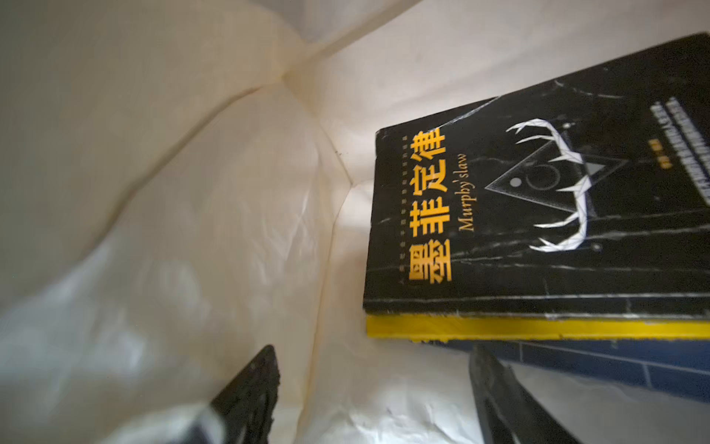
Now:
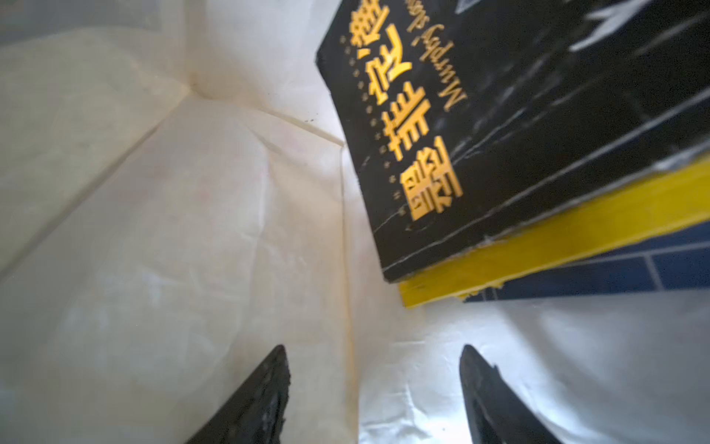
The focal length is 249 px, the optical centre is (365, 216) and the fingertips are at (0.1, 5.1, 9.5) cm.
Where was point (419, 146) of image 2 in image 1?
[432, 237]
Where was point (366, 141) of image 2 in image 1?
[391, 208]
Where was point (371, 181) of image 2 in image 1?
[383, 235]
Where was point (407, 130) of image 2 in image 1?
[428, 222]
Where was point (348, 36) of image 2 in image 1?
[410, 140]
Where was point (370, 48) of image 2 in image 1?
[422, 159]
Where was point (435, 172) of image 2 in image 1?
[437, 258]
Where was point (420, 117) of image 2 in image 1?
[440, 222]
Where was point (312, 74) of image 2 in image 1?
[364, 131]
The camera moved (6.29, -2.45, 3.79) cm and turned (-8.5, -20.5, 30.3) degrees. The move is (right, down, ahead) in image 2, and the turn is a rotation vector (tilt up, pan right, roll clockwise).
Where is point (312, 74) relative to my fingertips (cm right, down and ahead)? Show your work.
Match in image 1: (364, 131)
Lens distortion: small
With the camera's turn undone = (364, 131) rotated by (8.5, 20.5, -30.3) degrees = (396, 74)
Shift in x = 396 - 312 = 84 px
Pixels from centre = 396 - 365 = 31 px
Depth = (focal length * move right - pixels from centre * move ahead) / shift = (249 * 6.29 - 31 * 3.79) / 84 = (1566.21 - 117.49) / 84 = 1448.72 / 84 = 17.2 cm
Right of the camera ~ -3.7 cm
Down from the camera ~ -9.2 cm
Offset = (right, down, depth) - fingertips = (-3.7, -9.2, 17.2) - (0.1, 5.1, 9.5) = (-3.8, -14.3, 7.7) cm
If I closed now, would that point be between the fingertips? no
